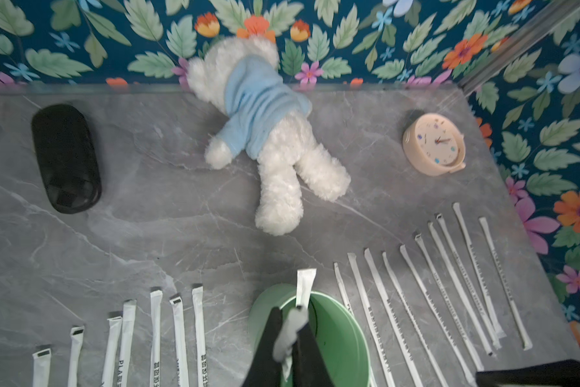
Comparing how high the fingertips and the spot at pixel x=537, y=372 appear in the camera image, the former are higher.
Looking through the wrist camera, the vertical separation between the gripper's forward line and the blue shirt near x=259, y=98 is 6.1 centimeters up.
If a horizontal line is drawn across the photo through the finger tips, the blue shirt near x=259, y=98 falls above it.
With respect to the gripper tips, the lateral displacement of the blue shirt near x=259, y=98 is 4.6 centimeters left.
